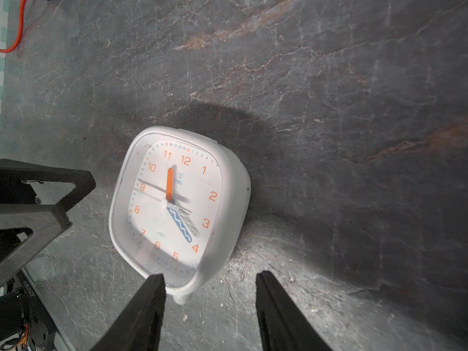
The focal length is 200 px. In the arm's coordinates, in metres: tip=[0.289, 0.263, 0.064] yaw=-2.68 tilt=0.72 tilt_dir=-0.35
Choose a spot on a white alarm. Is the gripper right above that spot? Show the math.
White alarm: pixel (181, 198)
Spot straight below the gripper: (251, 254)
Error right in the image ≈ -0.036 m
Error up in the image ≈ 0.037 m
Image right, in the arm's axes = (cos(yaw), sin(yaw)) = (cos(-2.68), sin(-2.68)) = (-0.895, -0.445)
Image up, in the arm's axes = (-sin(yaw), cos(yaw)) = (0.445, -0.895)
Move = error right × image right + error up × image up = -0.036 × (-0.895, -0.445) + 0.037 × (0.445, -0.895) = (0.049, -0.017) m
Target = tip + move = (0.289, 0.263) + (0.049, -0.017) = (0.338, 0.246) m
Length of the move = √(0.049² + (-0.017)²) = 0.052 m
Lined up (within 0.02 m)? 0.052 ≥ 0.02, so no
